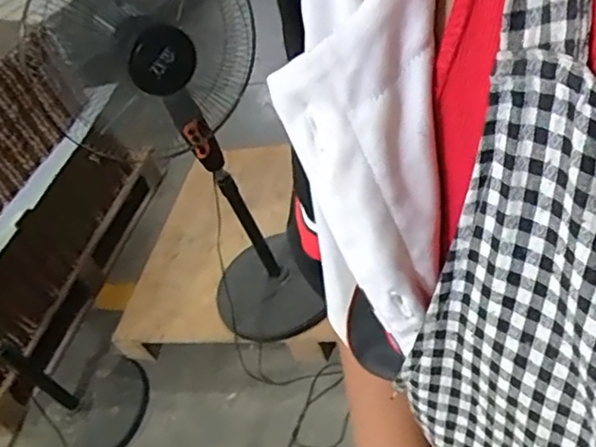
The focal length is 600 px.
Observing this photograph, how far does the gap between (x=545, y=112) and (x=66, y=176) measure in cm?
209.8

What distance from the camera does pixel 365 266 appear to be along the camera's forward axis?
0.787 ft

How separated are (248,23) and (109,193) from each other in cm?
137.9

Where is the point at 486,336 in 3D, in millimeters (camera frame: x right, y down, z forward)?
(73, 44, 231)

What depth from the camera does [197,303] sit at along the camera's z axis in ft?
6.017

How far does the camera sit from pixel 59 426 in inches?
73.00

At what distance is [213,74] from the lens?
1.214 metres

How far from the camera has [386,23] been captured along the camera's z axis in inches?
7.90

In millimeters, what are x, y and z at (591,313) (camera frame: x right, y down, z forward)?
(94, 29, 189)

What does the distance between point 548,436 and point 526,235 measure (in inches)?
3.26

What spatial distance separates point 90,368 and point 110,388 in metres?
0.245

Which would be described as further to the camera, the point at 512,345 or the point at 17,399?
the point at 17,399

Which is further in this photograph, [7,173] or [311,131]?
[7,173]

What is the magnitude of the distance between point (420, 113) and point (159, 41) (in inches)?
35.79

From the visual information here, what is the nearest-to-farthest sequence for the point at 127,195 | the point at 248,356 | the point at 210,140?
the point at 210,140 → the point at 248,356 → the point at 127,195

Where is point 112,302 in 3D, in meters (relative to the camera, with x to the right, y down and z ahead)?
(-0.692, 0.297, 2.301)

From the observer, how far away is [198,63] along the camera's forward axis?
1156 mm

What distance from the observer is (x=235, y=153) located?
7.541ft

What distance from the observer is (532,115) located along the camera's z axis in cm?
18.7

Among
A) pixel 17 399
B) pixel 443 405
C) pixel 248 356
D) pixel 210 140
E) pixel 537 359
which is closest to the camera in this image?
pixel 537 359

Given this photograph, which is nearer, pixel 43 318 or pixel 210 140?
pixel 210 140

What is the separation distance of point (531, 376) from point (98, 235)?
88.89 inches

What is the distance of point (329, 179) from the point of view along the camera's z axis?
0.748 feet
